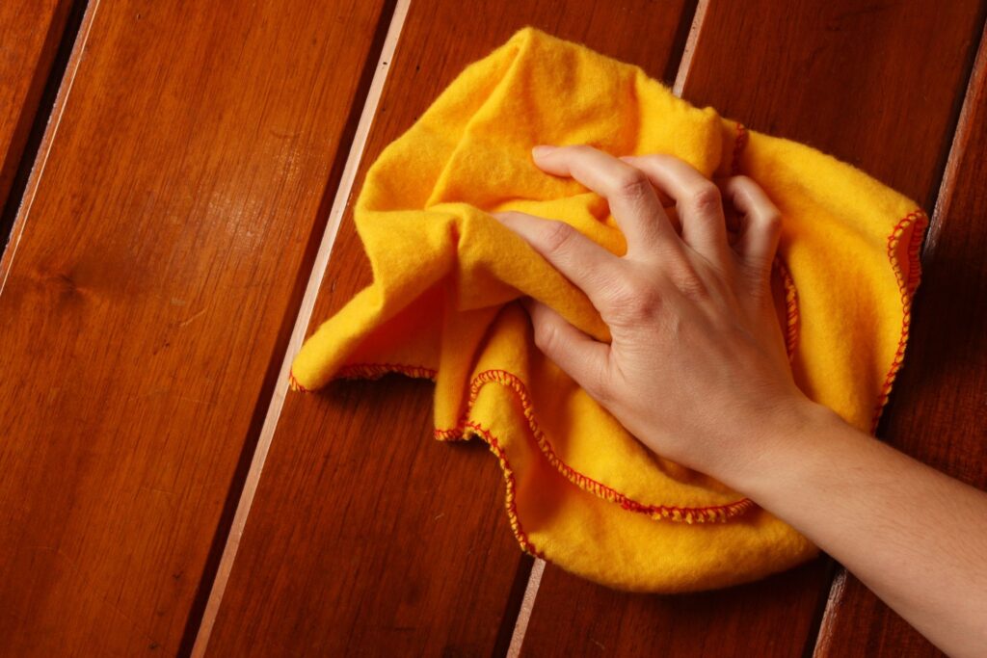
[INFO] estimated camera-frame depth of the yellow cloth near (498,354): 17.2 inches
